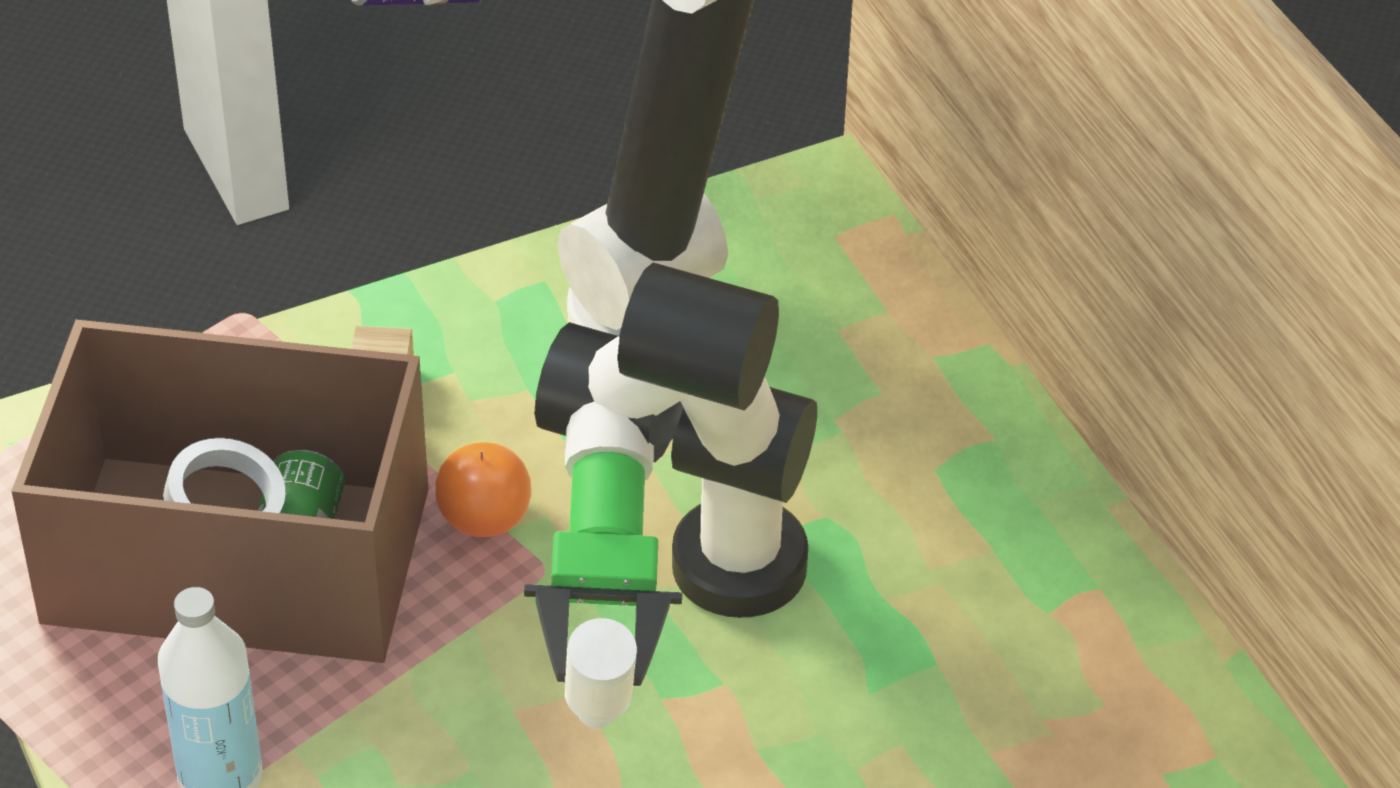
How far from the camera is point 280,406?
2.772 m

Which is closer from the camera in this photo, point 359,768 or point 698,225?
point 359,768

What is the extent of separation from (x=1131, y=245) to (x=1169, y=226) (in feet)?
0.254

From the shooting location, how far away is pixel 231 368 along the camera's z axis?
2745mm

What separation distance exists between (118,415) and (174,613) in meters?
0.216

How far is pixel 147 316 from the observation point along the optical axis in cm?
426.3

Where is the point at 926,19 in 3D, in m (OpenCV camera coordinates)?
(0.208, -0.344, 2.924)

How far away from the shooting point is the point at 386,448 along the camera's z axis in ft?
8.663

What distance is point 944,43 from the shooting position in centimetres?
290.4

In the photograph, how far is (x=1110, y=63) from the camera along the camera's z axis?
8.591ft

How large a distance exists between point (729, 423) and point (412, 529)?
0.388 m

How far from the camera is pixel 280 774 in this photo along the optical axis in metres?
2.619

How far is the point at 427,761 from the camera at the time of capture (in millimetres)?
2630

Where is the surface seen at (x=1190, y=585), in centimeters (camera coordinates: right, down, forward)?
(42.7, 16.7, 277.6)

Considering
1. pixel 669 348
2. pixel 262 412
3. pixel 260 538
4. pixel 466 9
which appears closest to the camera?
pixel 669 348

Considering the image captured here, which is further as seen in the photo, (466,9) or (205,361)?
(466,9)

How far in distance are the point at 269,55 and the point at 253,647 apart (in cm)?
164.5
